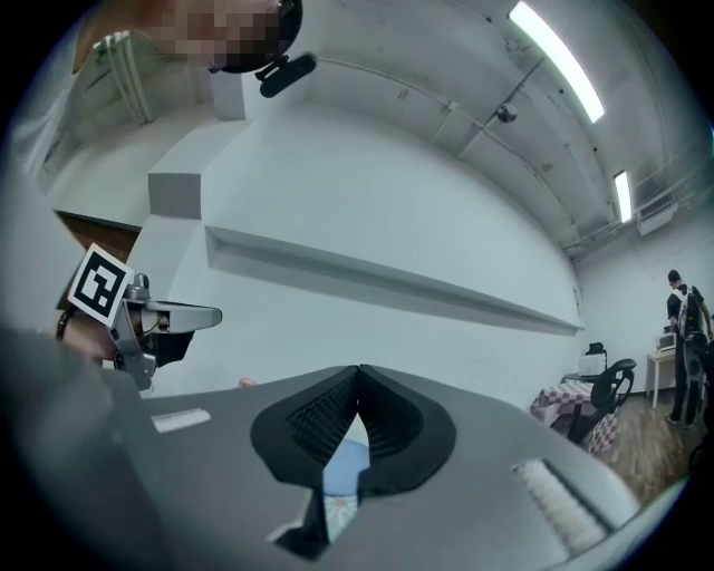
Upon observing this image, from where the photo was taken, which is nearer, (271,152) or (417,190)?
(271,152)

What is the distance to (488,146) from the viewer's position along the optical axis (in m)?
1.248

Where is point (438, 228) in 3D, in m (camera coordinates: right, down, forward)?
(0.474, -0.333, 0.953)

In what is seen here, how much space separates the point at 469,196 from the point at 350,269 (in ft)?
4.147

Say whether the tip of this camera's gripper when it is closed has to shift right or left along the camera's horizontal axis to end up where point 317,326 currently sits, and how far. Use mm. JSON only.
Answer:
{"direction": "left", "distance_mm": 196}

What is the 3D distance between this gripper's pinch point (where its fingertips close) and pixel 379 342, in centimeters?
74.6

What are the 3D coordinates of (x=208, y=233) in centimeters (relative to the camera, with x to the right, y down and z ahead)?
(-71.5, -22.7, 60.6)

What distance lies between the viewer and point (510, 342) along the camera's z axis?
1089 millimetres

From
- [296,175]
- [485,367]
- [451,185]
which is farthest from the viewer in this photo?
[451,185]

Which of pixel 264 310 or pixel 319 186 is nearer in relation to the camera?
pixel 264 310

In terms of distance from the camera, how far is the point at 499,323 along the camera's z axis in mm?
1101

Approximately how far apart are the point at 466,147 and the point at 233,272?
88.51 inches

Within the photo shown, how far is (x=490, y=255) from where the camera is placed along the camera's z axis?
1049mm

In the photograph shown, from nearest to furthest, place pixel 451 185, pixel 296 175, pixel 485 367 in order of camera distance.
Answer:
pixel 296 175 → pixel 485 367 → pixel 451 185

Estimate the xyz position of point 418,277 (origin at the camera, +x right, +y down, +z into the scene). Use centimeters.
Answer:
(28.9, -2.6, 82.4)

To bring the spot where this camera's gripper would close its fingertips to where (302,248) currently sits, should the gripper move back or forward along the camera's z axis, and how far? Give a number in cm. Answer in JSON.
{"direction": "forward", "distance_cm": 59.2}

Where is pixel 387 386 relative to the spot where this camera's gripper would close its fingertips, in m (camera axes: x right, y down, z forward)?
(0.021, 0.002, -0.027)

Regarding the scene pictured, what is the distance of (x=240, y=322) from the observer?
25.59 inches

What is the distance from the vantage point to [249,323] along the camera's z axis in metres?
0.661

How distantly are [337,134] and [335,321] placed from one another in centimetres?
131.5

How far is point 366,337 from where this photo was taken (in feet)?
2.601

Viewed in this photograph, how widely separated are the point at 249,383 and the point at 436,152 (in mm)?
2159

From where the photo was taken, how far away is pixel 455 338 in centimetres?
93.9

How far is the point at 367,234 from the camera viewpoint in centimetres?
78.1

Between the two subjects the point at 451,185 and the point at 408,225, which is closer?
the point at 408,225

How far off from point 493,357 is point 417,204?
1210mm

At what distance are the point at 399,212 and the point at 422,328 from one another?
2.179ft
